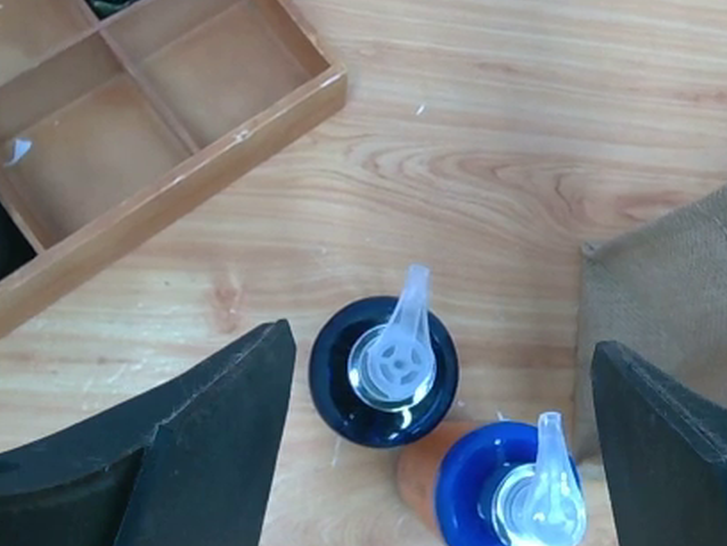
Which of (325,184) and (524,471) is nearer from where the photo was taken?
(524,471)

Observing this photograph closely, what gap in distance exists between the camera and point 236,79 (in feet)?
1.343

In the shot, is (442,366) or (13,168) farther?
(13,168)

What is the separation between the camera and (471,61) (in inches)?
16.74

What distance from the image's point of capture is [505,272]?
40.1cm

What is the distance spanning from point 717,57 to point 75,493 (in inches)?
19.00

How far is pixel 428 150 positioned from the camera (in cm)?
41.2

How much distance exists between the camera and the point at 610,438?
127 mm

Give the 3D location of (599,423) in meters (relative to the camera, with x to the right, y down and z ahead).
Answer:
(0.048, 0.031, 0.137)

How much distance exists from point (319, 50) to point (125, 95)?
11.6 centimetres

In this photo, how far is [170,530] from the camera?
9.0cm

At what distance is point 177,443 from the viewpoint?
92 mm

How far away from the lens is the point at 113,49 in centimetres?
36.2

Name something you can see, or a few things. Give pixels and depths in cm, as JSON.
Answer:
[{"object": "bag", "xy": [701, 330], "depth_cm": 29.8}]

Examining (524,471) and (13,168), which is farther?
(13,168)

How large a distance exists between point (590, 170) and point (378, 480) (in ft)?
0.729

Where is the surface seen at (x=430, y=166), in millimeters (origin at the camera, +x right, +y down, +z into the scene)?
(40, -63, 410)

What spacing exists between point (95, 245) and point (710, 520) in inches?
12.75
